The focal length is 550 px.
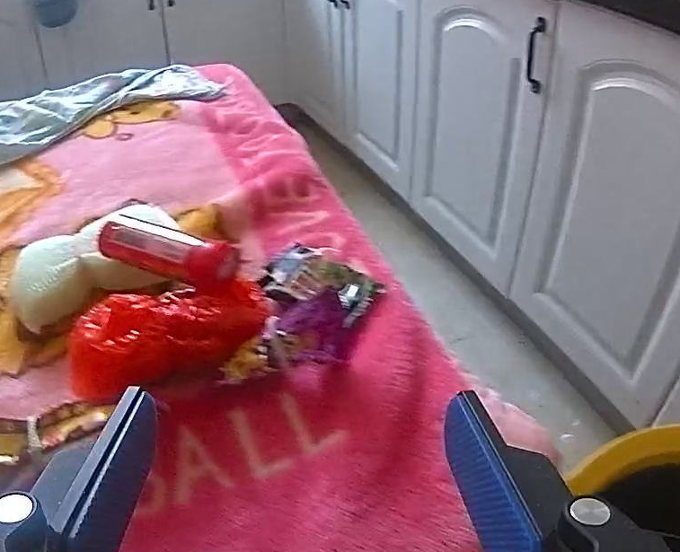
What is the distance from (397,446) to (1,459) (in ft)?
0.661

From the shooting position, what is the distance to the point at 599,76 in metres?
0.699

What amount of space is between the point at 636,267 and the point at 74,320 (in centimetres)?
74.3

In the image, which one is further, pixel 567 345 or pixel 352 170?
pixel 352 170

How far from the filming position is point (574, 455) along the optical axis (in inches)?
35.07

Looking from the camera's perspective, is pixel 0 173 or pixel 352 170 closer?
pixel 0 173

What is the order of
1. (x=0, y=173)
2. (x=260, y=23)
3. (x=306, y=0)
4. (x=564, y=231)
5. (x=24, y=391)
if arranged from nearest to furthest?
(x=24, y=391), (x=0, y=173), (x=564, y=231), (x=306, y=0), (x=260, y=23)

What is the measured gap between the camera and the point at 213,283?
1.026 ft

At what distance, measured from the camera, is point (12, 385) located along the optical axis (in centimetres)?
29.9

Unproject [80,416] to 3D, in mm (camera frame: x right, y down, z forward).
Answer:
(-133, 74, 256)

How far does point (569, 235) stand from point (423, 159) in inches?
18.31

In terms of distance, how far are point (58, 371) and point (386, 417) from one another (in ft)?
0.669

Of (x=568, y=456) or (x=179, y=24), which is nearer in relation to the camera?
(x=568, y=456)

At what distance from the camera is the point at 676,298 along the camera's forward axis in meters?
0.679

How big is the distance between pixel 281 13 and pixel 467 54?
1008mm

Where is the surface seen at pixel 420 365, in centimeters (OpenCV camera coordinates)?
(4.7, 5.2, 31.8)

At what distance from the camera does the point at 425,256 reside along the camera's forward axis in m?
1.354

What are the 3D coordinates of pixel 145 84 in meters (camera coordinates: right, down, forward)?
(-0.284, -0.283, 0.744)

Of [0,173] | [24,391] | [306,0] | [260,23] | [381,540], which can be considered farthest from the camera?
[260,23]

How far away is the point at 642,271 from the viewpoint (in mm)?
732

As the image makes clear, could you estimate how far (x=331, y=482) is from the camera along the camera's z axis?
0.254 metres

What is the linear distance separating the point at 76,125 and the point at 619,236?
0.782 m

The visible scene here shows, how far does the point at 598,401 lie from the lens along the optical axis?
92.2 cm
